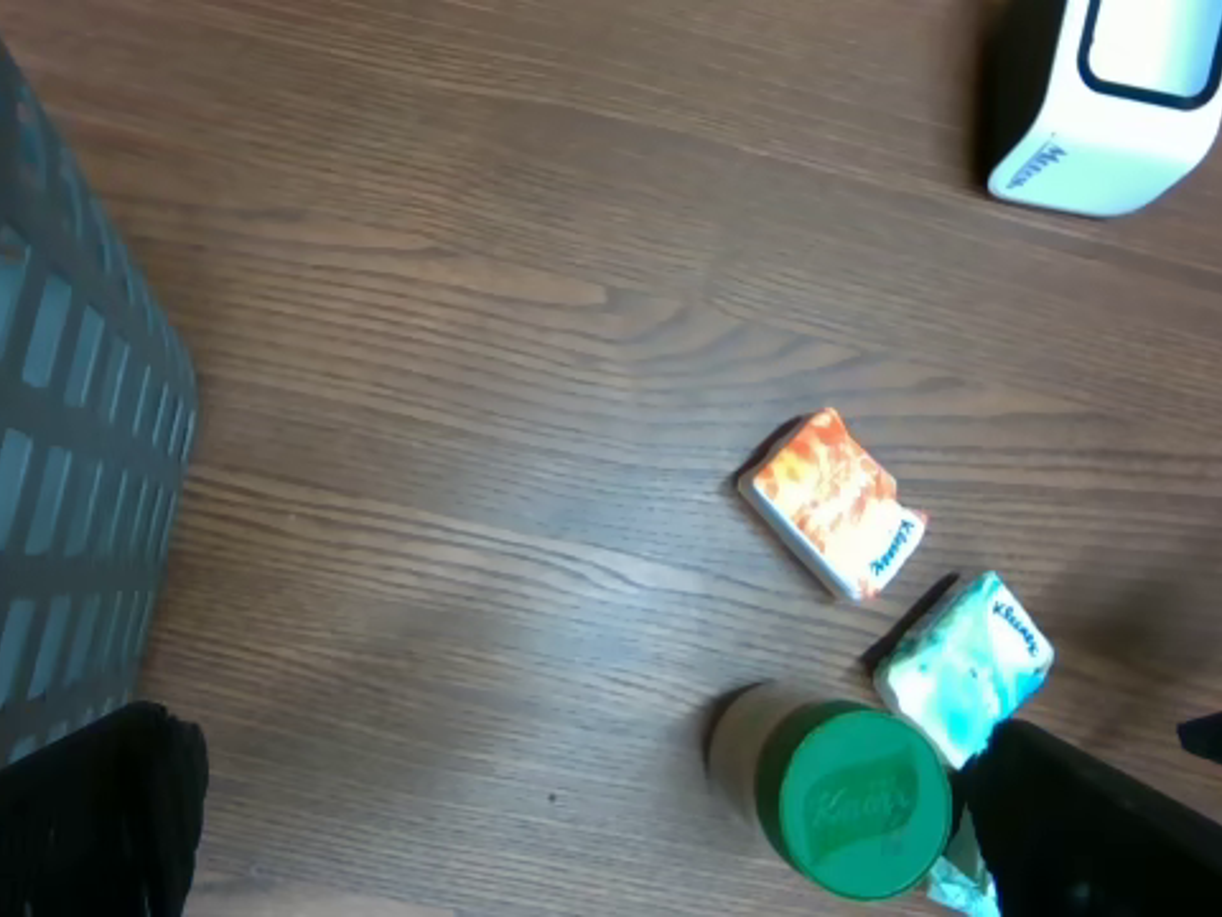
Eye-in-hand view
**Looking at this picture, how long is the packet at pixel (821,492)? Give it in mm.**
77

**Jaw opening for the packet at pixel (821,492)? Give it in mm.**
54

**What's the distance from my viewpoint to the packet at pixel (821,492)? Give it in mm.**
365

